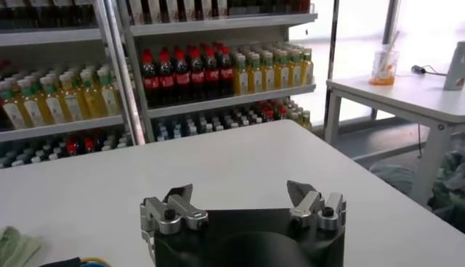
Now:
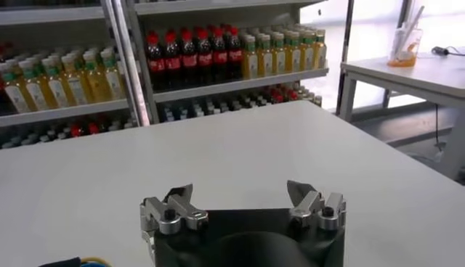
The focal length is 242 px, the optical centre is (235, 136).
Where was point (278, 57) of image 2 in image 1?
[268, 75]
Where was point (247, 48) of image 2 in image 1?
[238, 67]
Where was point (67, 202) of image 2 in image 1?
[66, 219]
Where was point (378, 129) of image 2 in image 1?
[367, 141]
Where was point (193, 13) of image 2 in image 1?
[187, 32]
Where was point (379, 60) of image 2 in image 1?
[361, 78]
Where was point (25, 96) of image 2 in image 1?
[22, 112]
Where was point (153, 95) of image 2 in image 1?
[148, 111]
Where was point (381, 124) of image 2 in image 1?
[369, 136]
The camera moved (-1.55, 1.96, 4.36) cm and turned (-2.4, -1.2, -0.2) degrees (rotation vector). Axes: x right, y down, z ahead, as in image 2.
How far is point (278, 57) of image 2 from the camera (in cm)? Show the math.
Same point in image 1: (268, 75)
Lens distortion: small
Corrected for the turn = (268, 75) rotated by (2.4, 1.2, 0.2) degrees = (274, 64)
Parallax in y = 64 - 57 = 7 px, too small to triangulate
Estimated depth: about 115.7 cm
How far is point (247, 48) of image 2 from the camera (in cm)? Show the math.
Same point in image 1: (238, 67)
Lens distortion: small
Corrected for the turn = (238, 67) rotated by (2.4, 1.2, 0.2) degrees = (243, 56)
Parallax in y = 56 - 48 = 8 px, too small to triangulate
Estimated depth: about 111.1 cm
